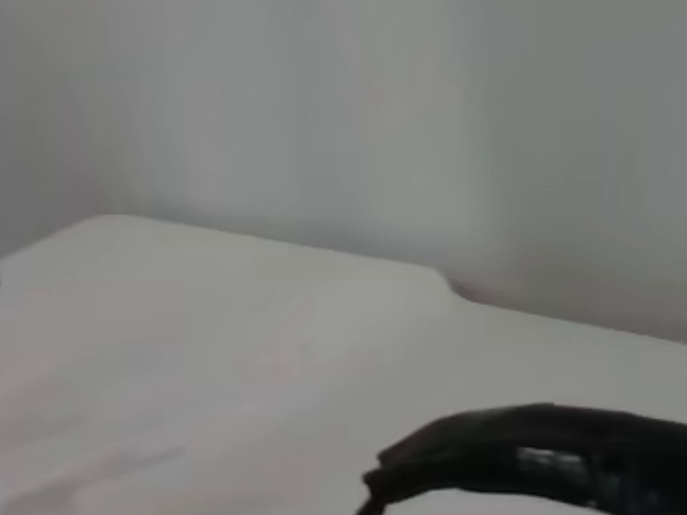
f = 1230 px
Q: Camera-to-point 29,469 range (centimetres)?
A: That's 60.4 cm.
Q: Camera-to-point 504,9 range (centimetres)?
A: That's 58.1 cm.
Q: Camera-to-point 299,15 range (centimetres)?
A: That's 70.3 cm.
Q: Camera-to-point 657,393 range (centimetres)?
A: That's 50.1 cm.
Q: Camera-to-point 356,281 range (centimetres)?
A: That's 70.2 cm.
Q: Camera-to-point 35,372 range (centimetres)?
A: That's 70.9 cm.
Q: How far off is point 64,350 from whoever took this picture (centimetres)?
A: The camera is 73.1 cm from point 64,350.
